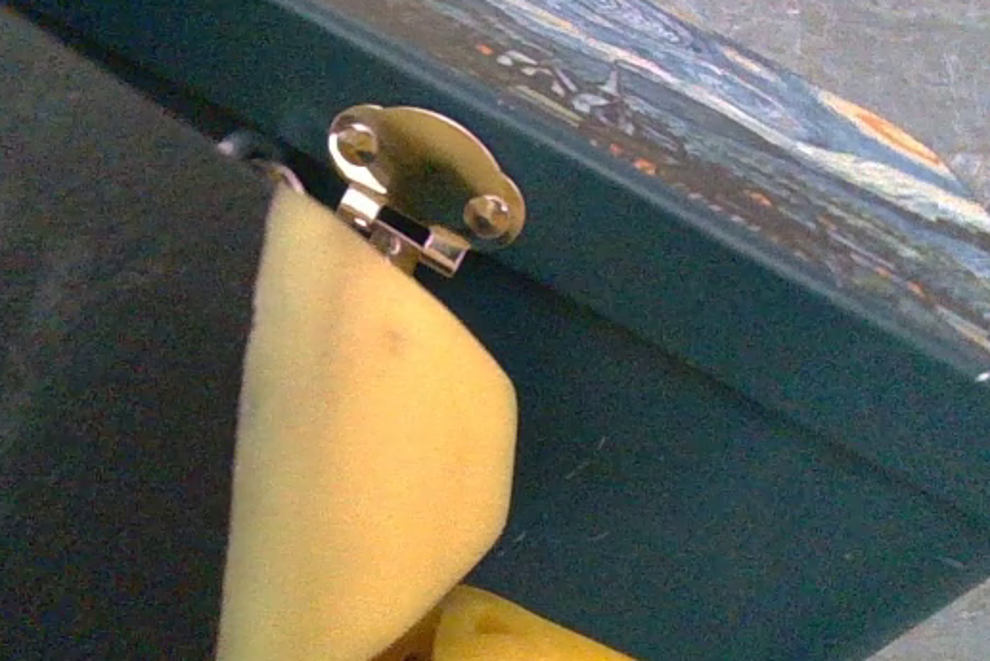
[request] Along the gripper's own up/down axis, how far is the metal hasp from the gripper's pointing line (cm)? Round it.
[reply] 5 up
